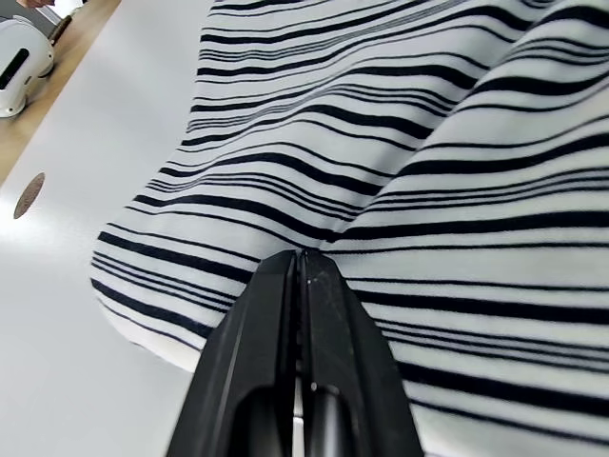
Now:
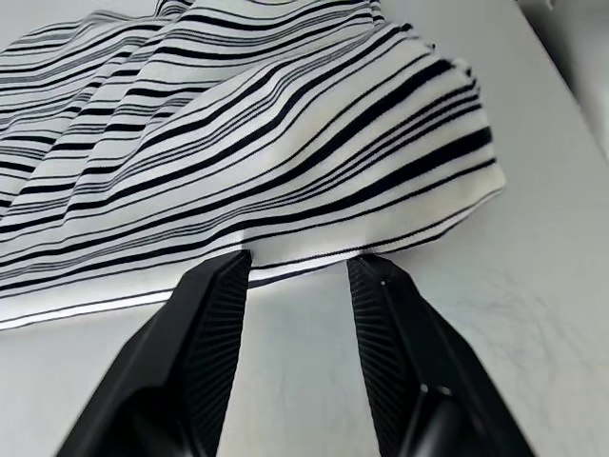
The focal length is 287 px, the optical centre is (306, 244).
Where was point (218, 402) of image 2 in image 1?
on the gripper
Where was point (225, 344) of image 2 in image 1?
on the gripper
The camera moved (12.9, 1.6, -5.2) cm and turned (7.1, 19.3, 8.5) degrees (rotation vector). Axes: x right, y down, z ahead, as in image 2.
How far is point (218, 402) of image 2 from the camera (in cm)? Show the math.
Match in image 1: it moves with the camera, so can't triangulate
Depth by eye ≈ 6.8 cm
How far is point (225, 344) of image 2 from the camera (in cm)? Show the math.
Match in image 1: it moves with the camera, so can't triangulate
Depth by eye ≈ 7.0 cm
